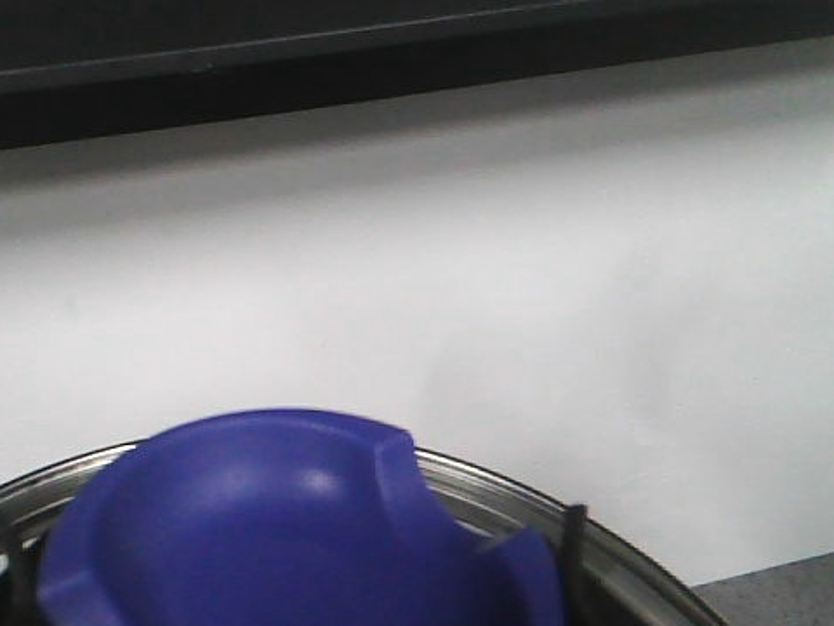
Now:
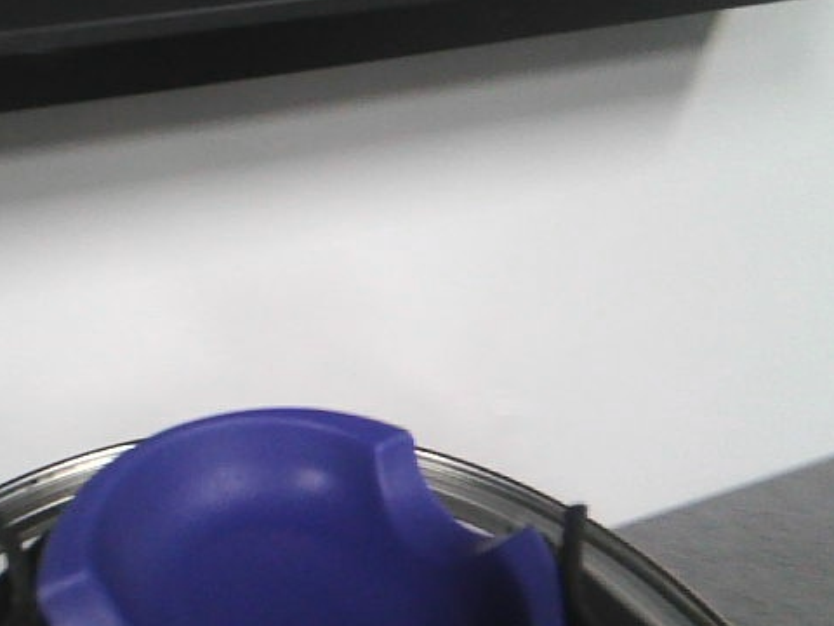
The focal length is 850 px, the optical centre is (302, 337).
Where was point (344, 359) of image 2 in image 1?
[477, 378]
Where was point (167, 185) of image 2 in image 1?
[312, 200]
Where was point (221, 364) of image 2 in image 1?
[354, 378]
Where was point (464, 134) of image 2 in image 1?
[614, 153]
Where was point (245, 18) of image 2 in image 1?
[409, 39]
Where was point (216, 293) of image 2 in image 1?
[353, 307]
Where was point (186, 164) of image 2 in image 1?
[332, 180]
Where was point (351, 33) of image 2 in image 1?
[512, 53]
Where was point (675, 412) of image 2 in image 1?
[827, 450]
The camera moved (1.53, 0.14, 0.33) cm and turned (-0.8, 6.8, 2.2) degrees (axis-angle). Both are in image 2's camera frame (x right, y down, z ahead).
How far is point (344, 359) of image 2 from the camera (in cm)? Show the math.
Same point in image 1: (477, 378)
Lens distortion: small
Corrected for the turn = (477, 378) rotated by (0.8, -6.8, -2.2) degrees = (375, 361)
Shift in x = 375 - 344 = 31 px
Pixels from centre = 375 - 302 = 73 px
Depth = (focal length · move right - pixels from centre · move ahead) / shift = (850 · 1.53 - 73 · 0.33) / 31 = (1300.5 - 24.09) / 31 = 1276.41 / 31 = 41.2 cm
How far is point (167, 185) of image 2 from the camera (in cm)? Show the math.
Same point in image 1: (312, 200)
Lens distortion: small
Corrected for the turn = (312, 200) rotated by (0.8, -6.8, -2.2) degrees = (205, 189)
Shift in x = 205 - 167 = 38 px
Pixels from centre = 205 - 302 = -97 px
Depth = (focal length · move right - pixels from centre · move ahead) / shift = (850 · 1.53 - (-97) · 0.33) / 38 = (1300.5 - (-32.01)) / 38 = 1332.51 / 38 = 35.1 cm
